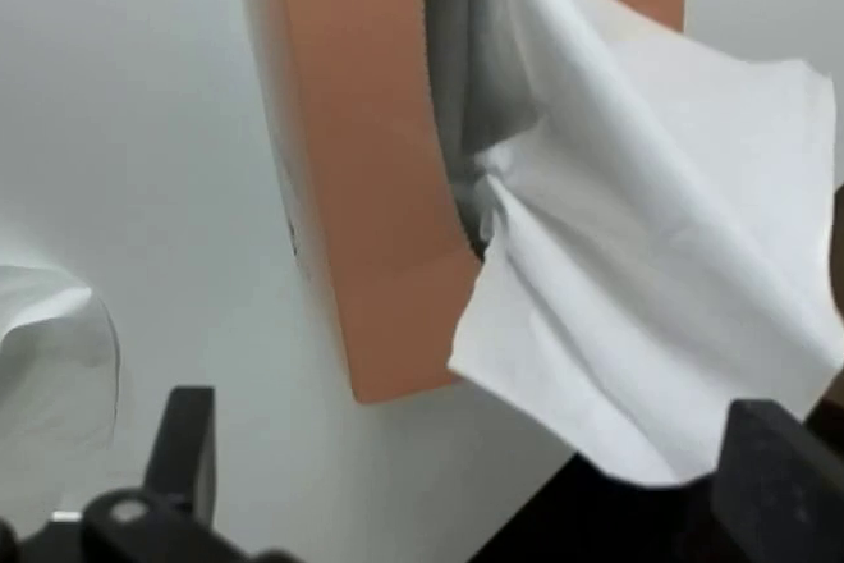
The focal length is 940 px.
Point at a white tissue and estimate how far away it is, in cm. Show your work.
Position in the image: (651, 312)
Opposite edges: (478, 165), (833, 185)
Span in pixels = √((833 - 478)² + (185 - 165)²) = 356 px
Physical span ≈ 9.2 cm
Distance from the camera = focal length · physical span / span in pixels = 940 · 9.2 / 356 = 24.3 cm
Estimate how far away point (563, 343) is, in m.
0.245
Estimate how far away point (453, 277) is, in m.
0.297
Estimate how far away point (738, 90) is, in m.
0.235
